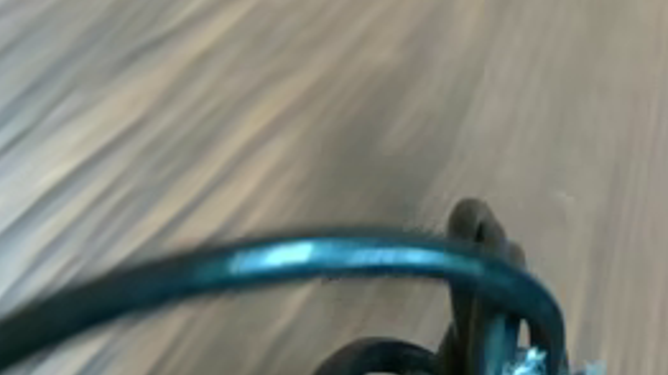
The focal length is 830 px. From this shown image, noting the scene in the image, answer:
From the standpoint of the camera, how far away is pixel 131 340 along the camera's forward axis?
0.619ft

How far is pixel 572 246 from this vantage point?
0.30 meters

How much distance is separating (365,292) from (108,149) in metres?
0.08

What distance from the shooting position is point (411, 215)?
251mm

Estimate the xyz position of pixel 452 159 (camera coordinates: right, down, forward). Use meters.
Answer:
(0.039, -0.009, 0.271)

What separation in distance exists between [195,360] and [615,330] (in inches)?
6.70

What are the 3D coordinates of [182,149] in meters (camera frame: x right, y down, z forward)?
(-0.035, -0.010, 0.209)

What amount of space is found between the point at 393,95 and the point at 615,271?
0.393 ft

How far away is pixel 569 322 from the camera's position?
0.28 metres

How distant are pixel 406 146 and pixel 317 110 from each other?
0.04m

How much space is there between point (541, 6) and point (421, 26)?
0.08 metres

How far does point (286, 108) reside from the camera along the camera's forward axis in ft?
0.77

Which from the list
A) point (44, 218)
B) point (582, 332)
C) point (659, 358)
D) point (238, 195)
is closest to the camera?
point (44, 218)

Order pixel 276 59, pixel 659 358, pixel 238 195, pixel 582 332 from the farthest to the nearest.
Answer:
pixel 659 358 → pixel 582 332 → pixel 276 59 → pixel 238 195

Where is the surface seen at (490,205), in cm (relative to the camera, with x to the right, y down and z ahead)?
(5.3, 0.6, 27.5)

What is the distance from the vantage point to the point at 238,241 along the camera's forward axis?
0.21 meters

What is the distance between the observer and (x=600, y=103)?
342mm

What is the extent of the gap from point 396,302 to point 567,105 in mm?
133

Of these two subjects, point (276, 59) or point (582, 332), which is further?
point (582, 332)

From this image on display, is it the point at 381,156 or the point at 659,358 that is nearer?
the point at 381,156

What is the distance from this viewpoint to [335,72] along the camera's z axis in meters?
0.25

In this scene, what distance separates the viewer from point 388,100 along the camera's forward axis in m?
0.26

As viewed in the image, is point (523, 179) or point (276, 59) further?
point (523, 179)
